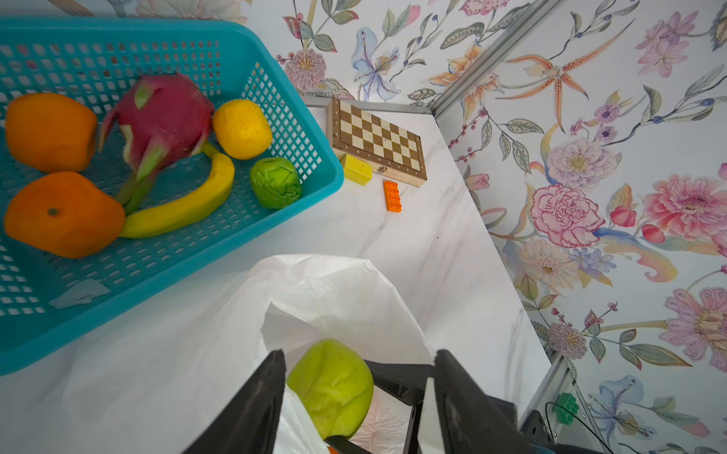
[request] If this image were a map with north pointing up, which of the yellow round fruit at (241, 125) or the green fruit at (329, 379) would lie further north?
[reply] the yellow round fruit
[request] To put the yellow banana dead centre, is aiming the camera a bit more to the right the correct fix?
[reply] no
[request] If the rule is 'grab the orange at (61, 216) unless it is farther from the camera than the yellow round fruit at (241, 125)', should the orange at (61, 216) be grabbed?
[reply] yes
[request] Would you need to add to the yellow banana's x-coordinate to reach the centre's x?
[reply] yes
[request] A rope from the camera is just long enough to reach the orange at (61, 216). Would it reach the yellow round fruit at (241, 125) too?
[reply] no
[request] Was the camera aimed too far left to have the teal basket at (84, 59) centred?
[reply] no
